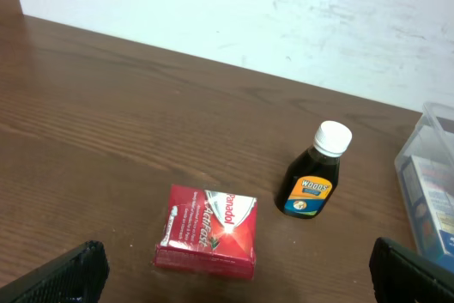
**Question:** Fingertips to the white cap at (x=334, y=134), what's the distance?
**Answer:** Roughly 18.9cm.

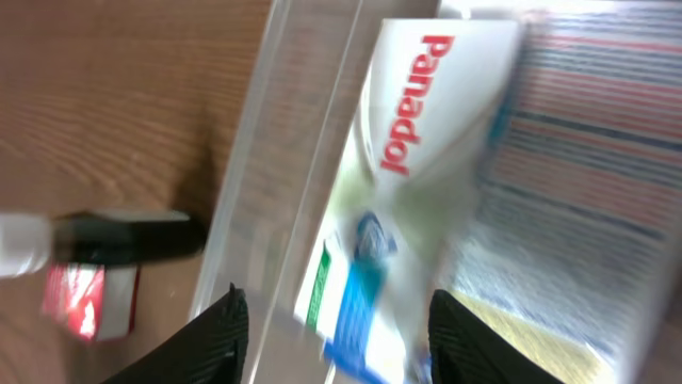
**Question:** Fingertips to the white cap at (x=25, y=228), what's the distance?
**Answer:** Roughly 16.7cm.

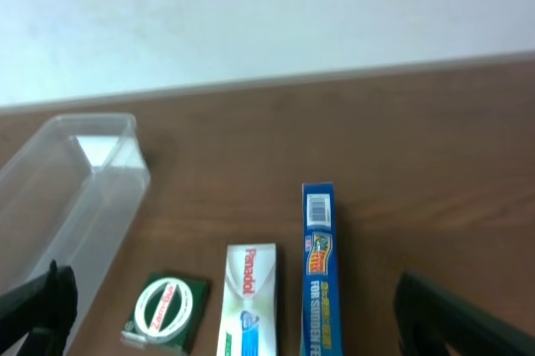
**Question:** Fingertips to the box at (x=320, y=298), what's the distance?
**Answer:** Roughly 13.1cm.

